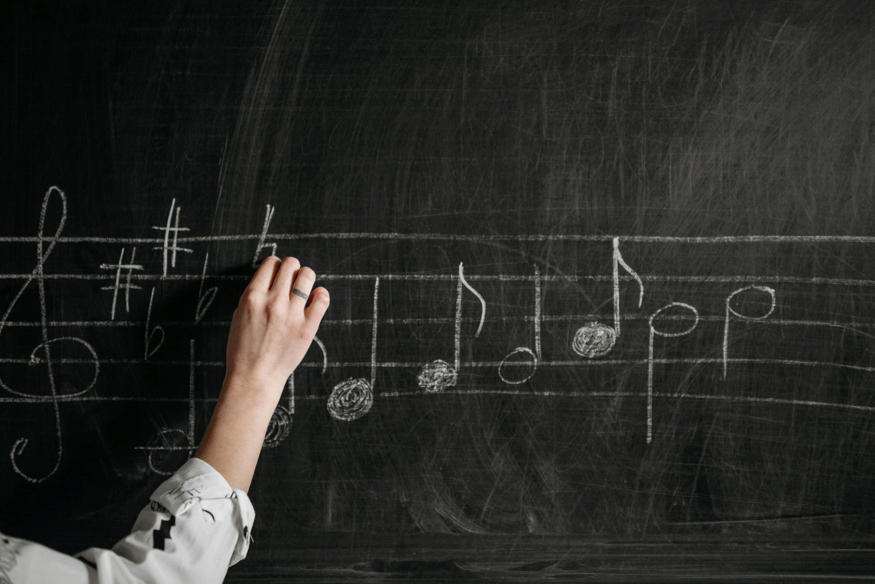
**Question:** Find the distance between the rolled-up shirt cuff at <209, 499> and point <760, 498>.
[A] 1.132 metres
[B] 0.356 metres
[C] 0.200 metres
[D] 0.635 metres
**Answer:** [D]

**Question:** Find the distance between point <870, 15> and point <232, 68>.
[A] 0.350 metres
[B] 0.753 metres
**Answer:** [B]

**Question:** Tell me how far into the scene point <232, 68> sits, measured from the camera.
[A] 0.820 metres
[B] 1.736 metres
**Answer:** [A]

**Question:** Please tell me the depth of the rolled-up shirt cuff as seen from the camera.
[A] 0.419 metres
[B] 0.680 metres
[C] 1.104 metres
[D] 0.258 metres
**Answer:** [B]

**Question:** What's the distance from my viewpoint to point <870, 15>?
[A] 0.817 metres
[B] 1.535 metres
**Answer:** [A]

